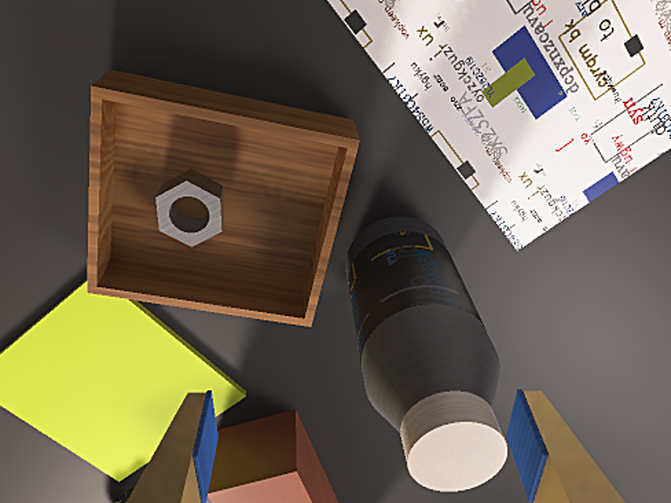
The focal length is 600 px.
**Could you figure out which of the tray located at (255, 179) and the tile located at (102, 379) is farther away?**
The tile.

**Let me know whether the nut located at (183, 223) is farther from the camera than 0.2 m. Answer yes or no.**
Yes.

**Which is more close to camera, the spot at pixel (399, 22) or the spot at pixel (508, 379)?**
The spot at pixel (399, 22).

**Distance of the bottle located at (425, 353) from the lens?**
0.190 m.

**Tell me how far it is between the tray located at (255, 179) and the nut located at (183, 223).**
0.036 m.

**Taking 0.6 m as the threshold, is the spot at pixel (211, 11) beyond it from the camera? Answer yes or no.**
No.

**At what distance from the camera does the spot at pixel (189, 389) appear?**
0.303 m.

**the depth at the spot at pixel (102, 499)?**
0.344 m.

